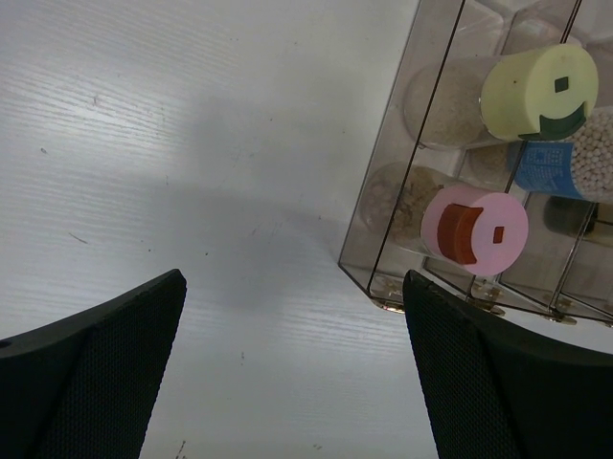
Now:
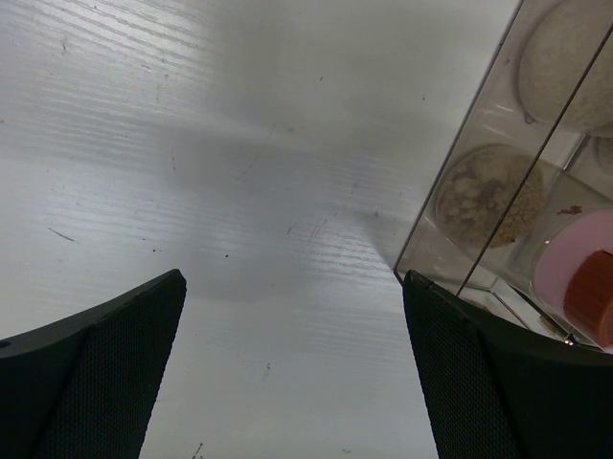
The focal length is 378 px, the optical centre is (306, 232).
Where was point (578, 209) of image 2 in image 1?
[443, 185]
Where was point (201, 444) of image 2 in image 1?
[184, 441]
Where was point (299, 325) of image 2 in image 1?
[266, 315]
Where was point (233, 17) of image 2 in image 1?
[209, 80]
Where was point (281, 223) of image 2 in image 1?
[247, 225]
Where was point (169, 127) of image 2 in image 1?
[164, 153]
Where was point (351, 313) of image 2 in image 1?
[309, 303]
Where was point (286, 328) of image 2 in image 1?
[256, 318]
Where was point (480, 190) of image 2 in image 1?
[391, 194]
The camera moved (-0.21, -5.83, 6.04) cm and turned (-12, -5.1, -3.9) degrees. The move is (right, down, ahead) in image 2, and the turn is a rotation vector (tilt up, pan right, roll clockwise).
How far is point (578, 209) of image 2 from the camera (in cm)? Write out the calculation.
Same point in image 1: (443, 185)
Lens distortion: small
With the camera's turn undone = (443, 185) rotated by (12, 5.1, 3.9) degrees = (496, 109)
Parallax in y = 109 - 209 = -100 px
Pixels from centre = 109 - 232 = -123 px
Depth = (focal length * move down - pixels from centre * move ahead) / parallax = (378 * (-5.83) - (-123) * 6.04) / (-100) = (-2203.74 - (-742.92)) / (-100) = -1460.82 / (-100) = 14.6 cm
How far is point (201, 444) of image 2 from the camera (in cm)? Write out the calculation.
Same point in image 1: (184, 441)
Lens distortion: small
With the camera's turn undone = (184, 441) rotated by (12, 5.1, 3.9) degrees = (219, 337)
Parallax in y = 337 - 444 = -107 px
Pixels from centre = 337 - 232 = 105 px
Depth = (focal length * move down - pixels from centre * move ahead) / parallax = (378 * (-5.83) - 105 * 6.04) / (-107) = (-2203.74 - 634.2) / (-107) = -2837.94 / (-107) = 26.5 cm
